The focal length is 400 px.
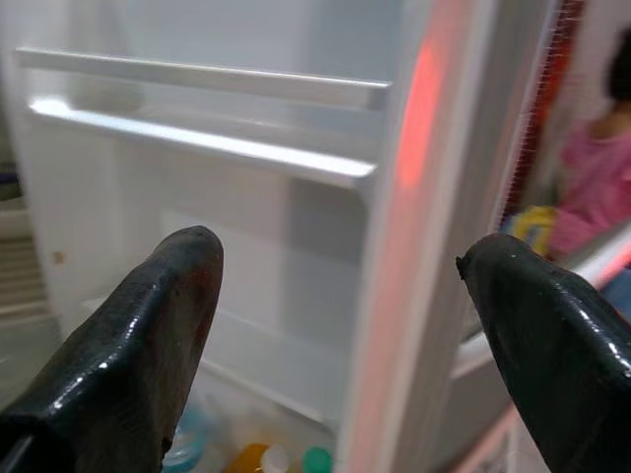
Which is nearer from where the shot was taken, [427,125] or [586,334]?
[586,334]

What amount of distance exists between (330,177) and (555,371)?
0.19m

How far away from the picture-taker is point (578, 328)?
63 mm

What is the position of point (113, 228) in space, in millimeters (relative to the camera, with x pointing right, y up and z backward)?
(-225, 4, -450)

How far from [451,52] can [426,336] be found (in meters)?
0.19

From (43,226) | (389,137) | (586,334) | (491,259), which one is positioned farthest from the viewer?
(43,226)

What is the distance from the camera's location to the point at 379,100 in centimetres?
21.3

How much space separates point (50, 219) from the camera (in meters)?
0.40

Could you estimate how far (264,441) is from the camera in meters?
0.47

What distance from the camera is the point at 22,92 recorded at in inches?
13.62

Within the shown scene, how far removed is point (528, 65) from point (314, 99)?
127mm

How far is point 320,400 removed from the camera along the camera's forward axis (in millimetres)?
327

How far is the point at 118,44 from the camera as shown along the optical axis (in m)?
0.36

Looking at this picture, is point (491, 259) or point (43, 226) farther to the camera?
point (43, 226)

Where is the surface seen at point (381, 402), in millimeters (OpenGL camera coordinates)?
(48, -122, -287)

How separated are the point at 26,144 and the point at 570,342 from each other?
435 millimetres

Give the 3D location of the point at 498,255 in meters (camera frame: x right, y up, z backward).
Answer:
(0.041, -0.005, -0.088)

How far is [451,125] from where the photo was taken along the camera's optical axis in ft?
0.70

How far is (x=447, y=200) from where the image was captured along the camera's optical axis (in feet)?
0.78

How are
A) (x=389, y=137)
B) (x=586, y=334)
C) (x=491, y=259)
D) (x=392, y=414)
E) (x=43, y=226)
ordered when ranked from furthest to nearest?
(x=43, y=226)
(x=392, y=414)
(x=389, y=137)
(x=491, y=259)
(x=586, y=334)

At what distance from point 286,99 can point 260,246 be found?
17.0 centimetres

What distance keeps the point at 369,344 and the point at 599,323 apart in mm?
205

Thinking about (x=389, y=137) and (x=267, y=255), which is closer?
(x=389, y=137)
